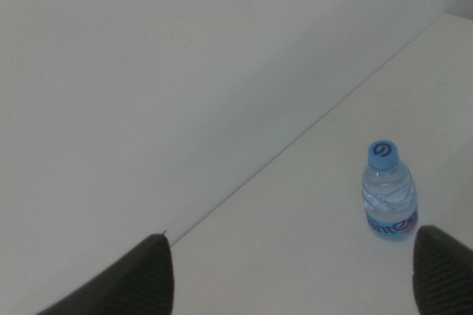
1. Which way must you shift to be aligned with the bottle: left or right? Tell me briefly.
Right!
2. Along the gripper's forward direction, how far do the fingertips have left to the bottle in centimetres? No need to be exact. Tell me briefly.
Looks like 29 cm.
